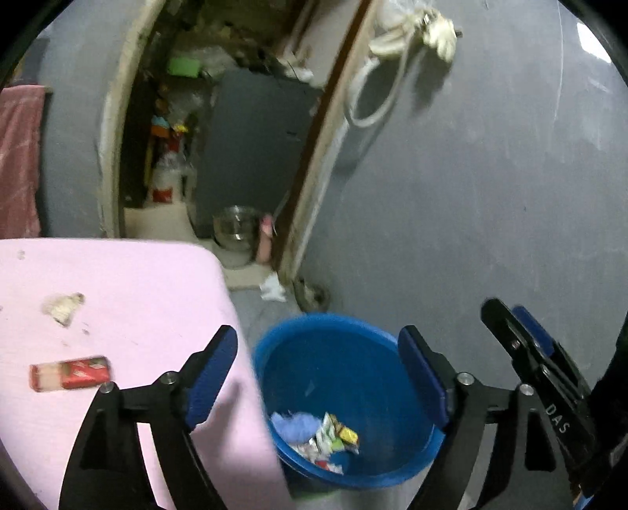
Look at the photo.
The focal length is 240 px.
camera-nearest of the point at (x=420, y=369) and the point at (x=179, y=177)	point at (x=420, y=369)
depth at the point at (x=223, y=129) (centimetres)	85.5
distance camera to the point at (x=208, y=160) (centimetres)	90.3
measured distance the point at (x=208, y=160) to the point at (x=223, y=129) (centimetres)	15.1
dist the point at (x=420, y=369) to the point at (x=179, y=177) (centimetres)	166.1
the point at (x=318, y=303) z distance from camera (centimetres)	98.3
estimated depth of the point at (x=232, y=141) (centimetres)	91.1
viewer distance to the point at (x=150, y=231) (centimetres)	105.3
